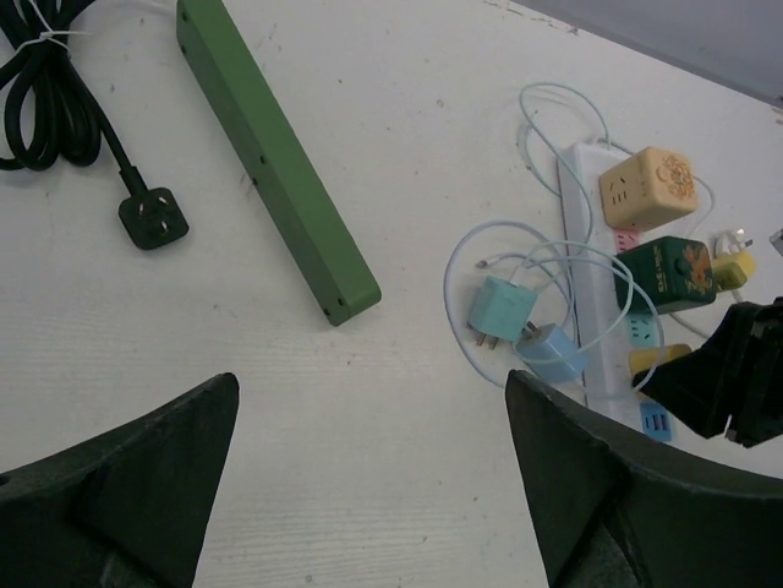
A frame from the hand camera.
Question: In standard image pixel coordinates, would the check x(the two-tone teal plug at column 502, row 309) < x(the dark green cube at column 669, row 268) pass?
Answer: Yes.

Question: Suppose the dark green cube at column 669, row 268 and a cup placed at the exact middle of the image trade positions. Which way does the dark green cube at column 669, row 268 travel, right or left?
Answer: Left.

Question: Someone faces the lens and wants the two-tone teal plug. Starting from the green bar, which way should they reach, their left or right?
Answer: Left.

